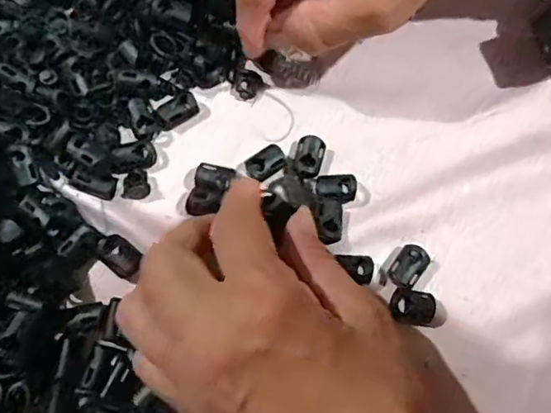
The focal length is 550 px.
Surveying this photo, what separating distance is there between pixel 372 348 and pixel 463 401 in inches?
3.15

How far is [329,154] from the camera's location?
0.281 m

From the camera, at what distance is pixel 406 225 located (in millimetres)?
265

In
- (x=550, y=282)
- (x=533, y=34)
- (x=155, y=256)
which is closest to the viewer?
(x=155, y=256)

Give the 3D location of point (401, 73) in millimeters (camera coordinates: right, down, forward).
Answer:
(68, -72, 292)

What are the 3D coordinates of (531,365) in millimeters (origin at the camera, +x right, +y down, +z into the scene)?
(117, 73, 245)

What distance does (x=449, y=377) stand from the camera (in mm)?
245

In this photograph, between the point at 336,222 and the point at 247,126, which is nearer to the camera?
the point at 336,222

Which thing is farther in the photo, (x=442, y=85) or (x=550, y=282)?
(x=442, y=85)

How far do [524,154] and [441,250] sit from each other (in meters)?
0.068

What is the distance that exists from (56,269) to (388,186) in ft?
0.541

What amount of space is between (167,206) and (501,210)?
0.164 metres

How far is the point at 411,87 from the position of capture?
290 mm

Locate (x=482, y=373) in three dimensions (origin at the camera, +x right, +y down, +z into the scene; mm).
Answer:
(95, 77, 246)

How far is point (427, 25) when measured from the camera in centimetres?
30.0

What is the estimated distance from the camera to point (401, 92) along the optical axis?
289 millimetres

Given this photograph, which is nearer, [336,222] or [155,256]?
[155,256]

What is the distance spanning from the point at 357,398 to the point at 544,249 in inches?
5.36

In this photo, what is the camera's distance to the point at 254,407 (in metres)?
0.189

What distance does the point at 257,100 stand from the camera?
28.9 centimetres

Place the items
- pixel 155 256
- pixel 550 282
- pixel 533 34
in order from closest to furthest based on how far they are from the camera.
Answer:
pixel 155 256
pixel 550 282
pixel 533 34

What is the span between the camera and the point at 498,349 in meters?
0.248

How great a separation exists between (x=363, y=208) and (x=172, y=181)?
0.317 feet
